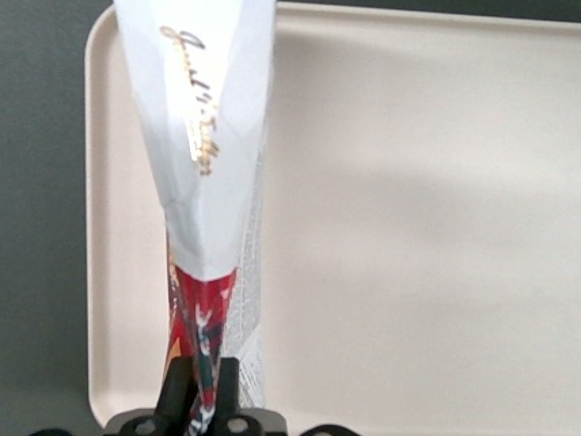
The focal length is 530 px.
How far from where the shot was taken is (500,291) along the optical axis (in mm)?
344

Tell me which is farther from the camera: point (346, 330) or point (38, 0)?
point (346, 330)

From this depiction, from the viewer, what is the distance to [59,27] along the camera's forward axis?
0.275 metres

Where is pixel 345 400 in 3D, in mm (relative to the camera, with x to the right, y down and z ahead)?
(35, 119, 349)

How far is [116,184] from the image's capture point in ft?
0.975

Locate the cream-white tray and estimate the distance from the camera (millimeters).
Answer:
(454,222), 330 millimeters

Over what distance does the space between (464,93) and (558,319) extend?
160 millimetres

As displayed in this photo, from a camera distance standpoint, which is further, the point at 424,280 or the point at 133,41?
the point at 424,280

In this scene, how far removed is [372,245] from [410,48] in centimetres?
11.6

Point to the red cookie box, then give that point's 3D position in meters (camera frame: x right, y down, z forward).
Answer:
(202, 113), at (-0.019, -0.022, 0.110)

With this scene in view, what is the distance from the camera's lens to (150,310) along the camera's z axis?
1.040 ft

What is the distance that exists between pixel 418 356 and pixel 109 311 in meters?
0.198

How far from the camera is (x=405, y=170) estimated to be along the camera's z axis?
31.9 centimetres

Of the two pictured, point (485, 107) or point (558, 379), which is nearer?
point (485, 107)

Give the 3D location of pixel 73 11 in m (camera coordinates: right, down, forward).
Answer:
(-0.118, -0.112, 0.274)

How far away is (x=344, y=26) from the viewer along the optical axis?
0.295 metres

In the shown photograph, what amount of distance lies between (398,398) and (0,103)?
30.4 cm

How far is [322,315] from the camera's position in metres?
0.333

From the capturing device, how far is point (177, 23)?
10.7 centimetres
